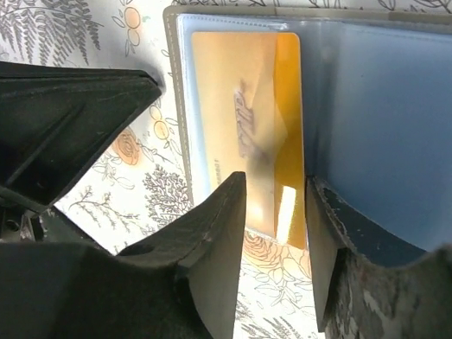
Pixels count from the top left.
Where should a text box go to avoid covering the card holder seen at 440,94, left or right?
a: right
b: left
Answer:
b
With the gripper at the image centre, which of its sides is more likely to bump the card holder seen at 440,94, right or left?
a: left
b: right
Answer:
b
